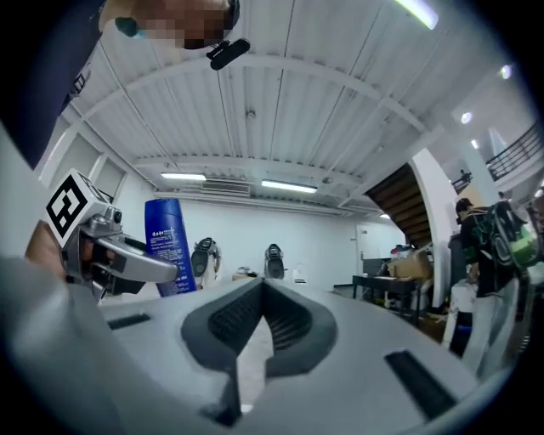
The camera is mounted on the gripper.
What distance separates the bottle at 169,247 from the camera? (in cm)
approximately 14.4 cm
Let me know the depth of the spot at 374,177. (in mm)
approximately 2047 mm
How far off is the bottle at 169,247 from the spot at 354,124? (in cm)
approximately 233.4 cm
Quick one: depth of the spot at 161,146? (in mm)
approximately 1850 mm
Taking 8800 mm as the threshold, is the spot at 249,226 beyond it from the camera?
no
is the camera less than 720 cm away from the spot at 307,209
yes
